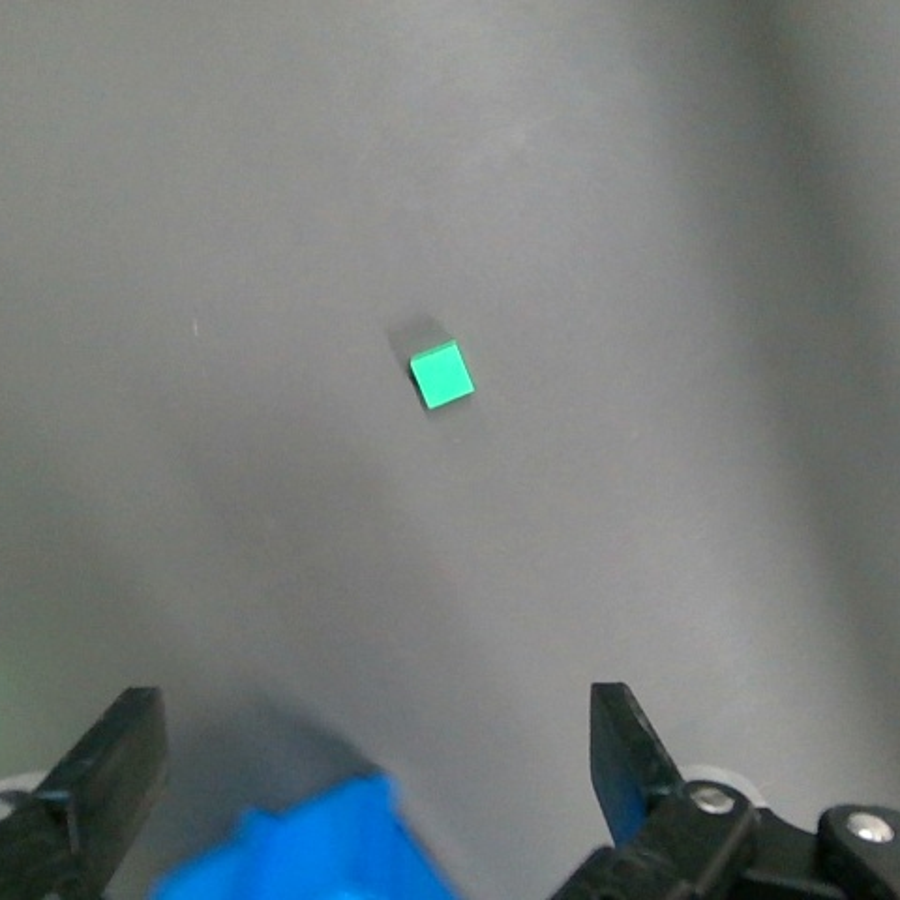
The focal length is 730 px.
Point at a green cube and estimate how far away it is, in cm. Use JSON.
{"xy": [443, 375], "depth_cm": 53.7}
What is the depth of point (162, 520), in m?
0.576
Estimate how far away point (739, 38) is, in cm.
48.3
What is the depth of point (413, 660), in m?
0.609
